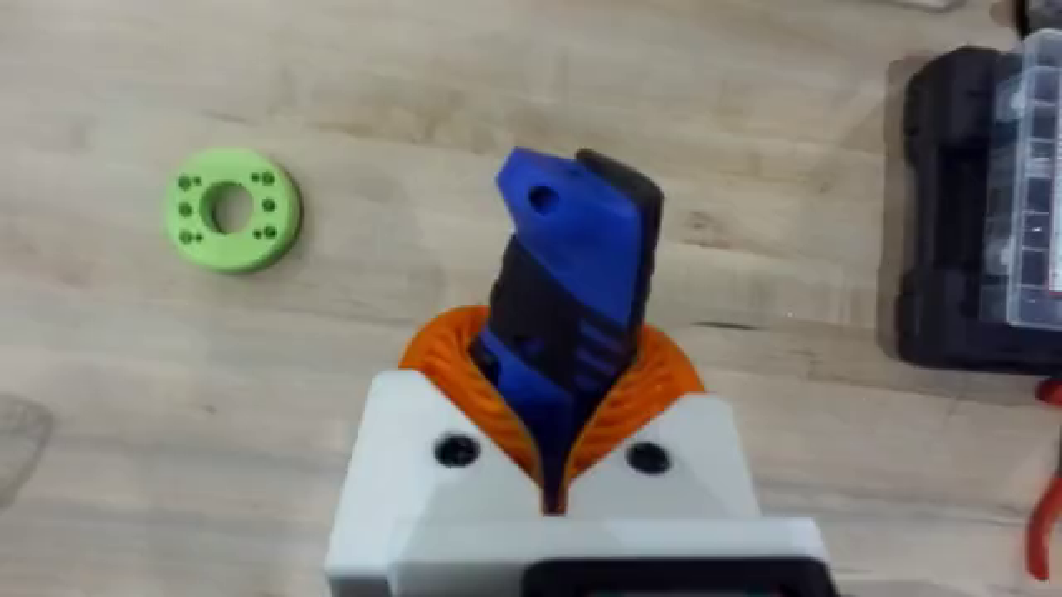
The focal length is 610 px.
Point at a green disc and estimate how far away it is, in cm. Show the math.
Location: (234, 251)
Opposite edges: (166, 209), (301, 209)
Size in the image = 301 - 166 = 135 px
Real size ≈ 9.0 cm
Depth = focal length * real size / size in the image = 610 * 9.0 / 135 = 40.7 cm
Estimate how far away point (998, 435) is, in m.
0.48
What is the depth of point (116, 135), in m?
0.44
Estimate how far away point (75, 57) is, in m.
0.44
